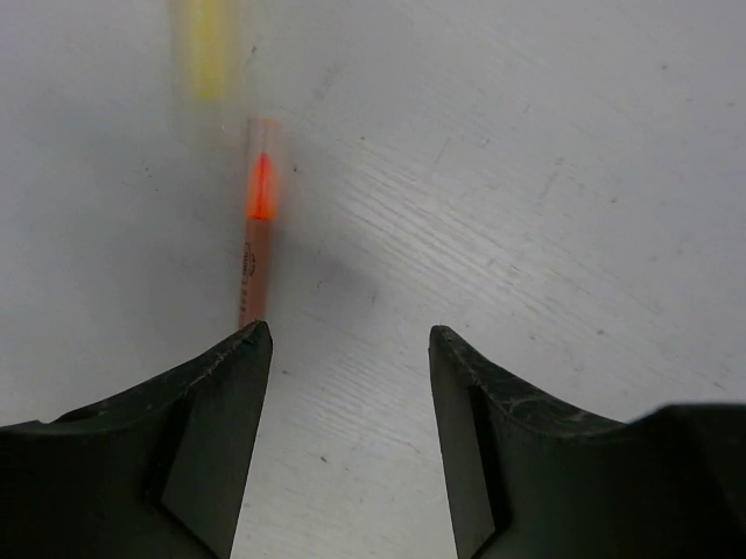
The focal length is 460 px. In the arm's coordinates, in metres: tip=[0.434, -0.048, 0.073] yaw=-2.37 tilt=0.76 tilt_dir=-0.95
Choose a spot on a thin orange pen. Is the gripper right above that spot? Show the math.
Thin orange pen: at (253, 239)
Going straight down, the gripper lands at: (335, 305)
Error right in the picture ~ -0.035 m
Error up in the picture ~ 0.029 m
Picture right, in the arm's axes = (cos(yaw), sin(yaw)) = (cos(-2.37), sin(-2.37)) = (-0.717, -0.697)
Picture up, in the arm's axes = (-sin(yaw), cos(yaw)) = (0.697, -0.717)
Move = error right * picture right + error up * picture up = -0.035 * (-0.717, -0.697) + 0.029 * (0.697, -0.717) = (0.045, 0.004) m
Goal = tip + move = (0.434, -0.048) + (0.045, 0.004) = (0.479, -0.044) m
Length of the move = sqrt(0.045**2 + 0.004**2) = 0.045 m
Lined up (within 0.02 m)? 0.045 >= 0.02, so no
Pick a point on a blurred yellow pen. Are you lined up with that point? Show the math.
Blurred yellow pen: at (208, 48)
Going straight down, the gripper lands at: (335, 305)
Error right in the picture ~ -0.050 m
Error up in the picture ~ 0.105 m
Picture right, in the arm's axes = (cos(yaw), sin(yaw)) = (cos(-2.37), sin(-2.37)) = (-0.717, -0.697)
Picture up, in the arm's axes = (-sin(yaw), cos(yaw)) = (0.697, -0.717)
Move = error right * picture right + error up * picture up = -0.050 * (-0.717, -0.697) + 0.105 * (0.697, -0.717) = (0.109, -0.040) m
Goal = tip + move = (0.434, -0.048) + (0.109, -0.040) = (0.543, -0.088) m
Length of the move = sqrt(0.109**2 + (-0.040)**2) = 0.116 m
Lined up (within 0.02 m)? 0.116 >= 0.02, so no
